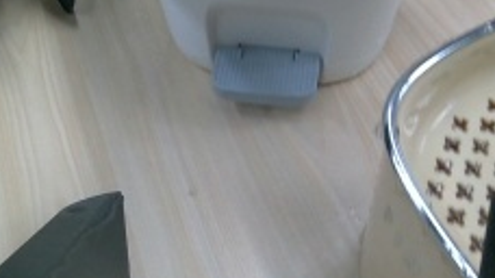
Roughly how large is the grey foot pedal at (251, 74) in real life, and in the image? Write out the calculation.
Real size ≈ 6.8 cm
Endpoints: (213, 71), (318, 80)
Size in the image = sqrt((318 - 213)^2 + (80 - 71)^2) = 105 px
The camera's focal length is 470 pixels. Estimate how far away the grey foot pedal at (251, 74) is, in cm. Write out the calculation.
Depth = focal length * real size / size in the image = 470 * 6.8 / 105 = 30.4 cm
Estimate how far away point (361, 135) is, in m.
0.312
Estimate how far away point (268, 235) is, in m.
0.281
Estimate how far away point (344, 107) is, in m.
0.323
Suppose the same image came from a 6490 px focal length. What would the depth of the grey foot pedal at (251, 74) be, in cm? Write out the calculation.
Depth = focal length * real size / size in the image = 6490 * 6.8 / 105 = 420.3 cm
